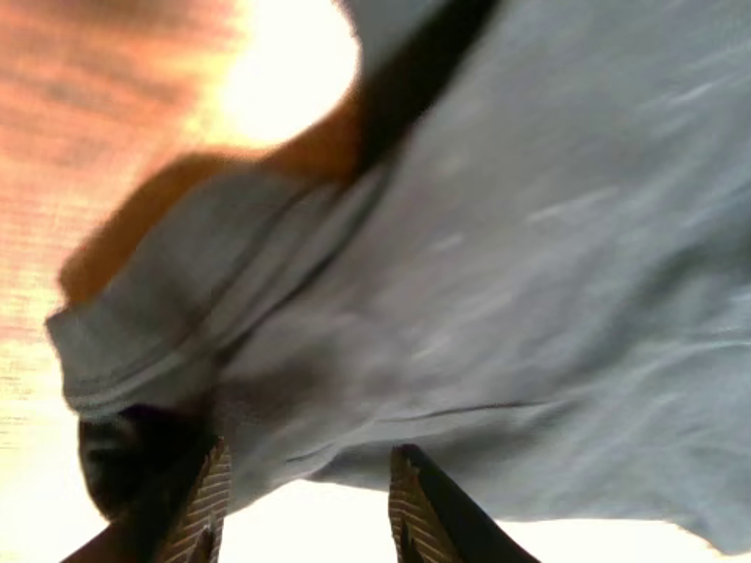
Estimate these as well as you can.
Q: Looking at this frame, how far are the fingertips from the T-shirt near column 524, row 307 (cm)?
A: 9
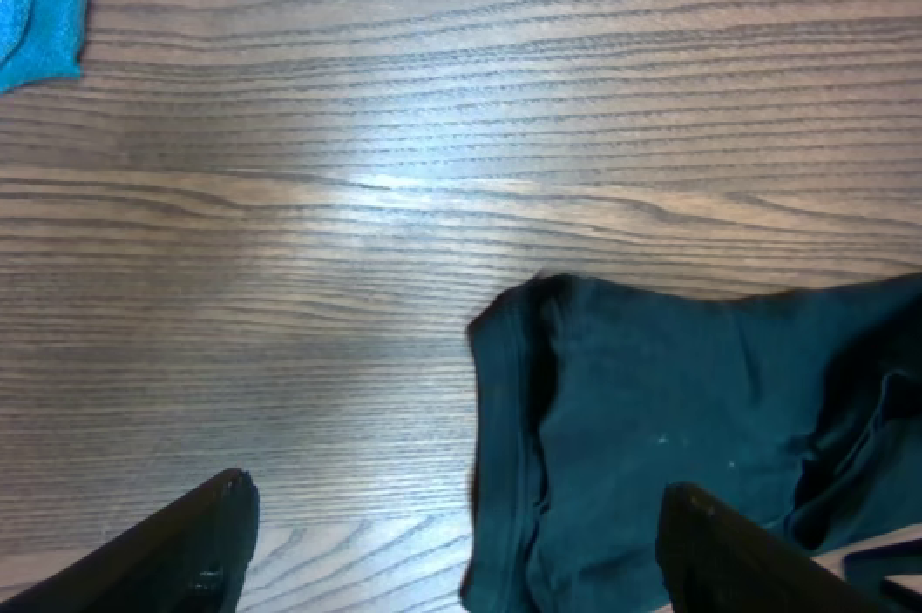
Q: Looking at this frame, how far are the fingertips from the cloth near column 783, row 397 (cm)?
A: 26
